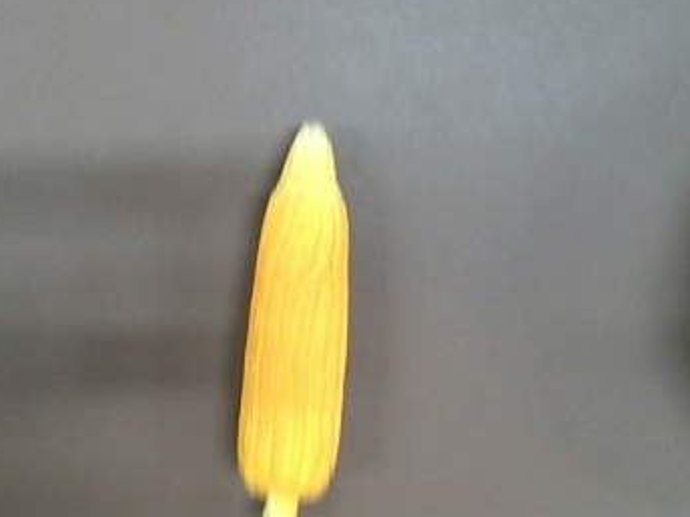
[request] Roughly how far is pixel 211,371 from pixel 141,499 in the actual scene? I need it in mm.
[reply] 84
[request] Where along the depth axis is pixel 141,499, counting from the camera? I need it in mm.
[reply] 408
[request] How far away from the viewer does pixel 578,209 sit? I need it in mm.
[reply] 392
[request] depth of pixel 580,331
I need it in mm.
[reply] 404
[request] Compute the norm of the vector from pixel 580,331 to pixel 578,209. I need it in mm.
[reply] 62
